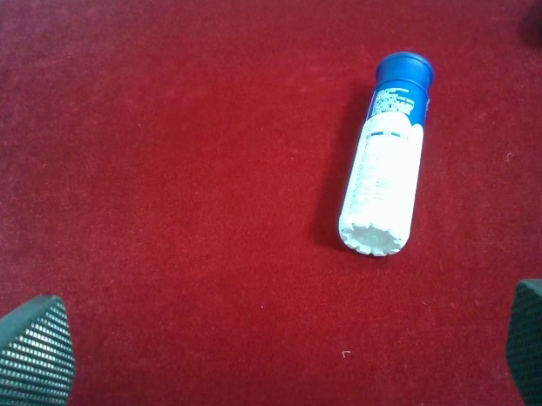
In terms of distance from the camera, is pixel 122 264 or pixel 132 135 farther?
pixel 132 135

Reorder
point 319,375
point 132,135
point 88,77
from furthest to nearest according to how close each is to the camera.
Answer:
point 88,77 → point 132,135 → point 319,375

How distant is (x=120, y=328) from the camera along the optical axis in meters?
0.38

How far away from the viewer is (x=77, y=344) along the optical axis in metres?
0.37

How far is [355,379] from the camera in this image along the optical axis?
0.35 m

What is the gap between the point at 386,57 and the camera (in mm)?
456

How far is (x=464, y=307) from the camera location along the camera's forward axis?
0.37 metres

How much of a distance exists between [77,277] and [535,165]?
1.224 ft

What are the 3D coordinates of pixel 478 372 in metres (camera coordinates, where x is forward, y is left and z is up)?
(0.349, -0.136, -0.111)

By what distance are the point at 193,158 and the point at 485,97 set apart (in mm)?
266

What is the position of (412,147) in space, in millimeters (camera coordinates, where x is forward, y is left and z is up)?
(401, -107, 42)

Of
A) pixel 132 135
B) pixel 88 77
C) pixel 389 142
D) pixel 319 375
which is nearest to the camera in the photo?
pixel 319 375

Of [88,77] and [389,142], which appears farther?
[88,77]

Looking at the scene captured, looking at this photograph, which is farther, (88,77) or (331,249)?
(88,77)

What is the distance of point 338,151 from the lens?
0.45 meters

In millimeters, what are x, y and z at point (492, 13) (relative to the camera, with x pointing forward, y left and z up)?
(540, -224, 191)

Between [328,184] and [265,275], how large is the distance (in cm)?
9.6

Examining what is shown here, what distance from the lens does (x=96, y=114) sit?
492 mm

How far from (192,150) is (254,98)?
79 mm

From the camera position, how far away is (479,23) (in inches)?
21.00

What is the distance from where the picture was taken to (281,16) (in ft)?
1.81

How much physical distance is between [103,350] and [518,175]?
345mm

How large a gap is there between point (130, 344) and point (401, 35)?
1.253ft
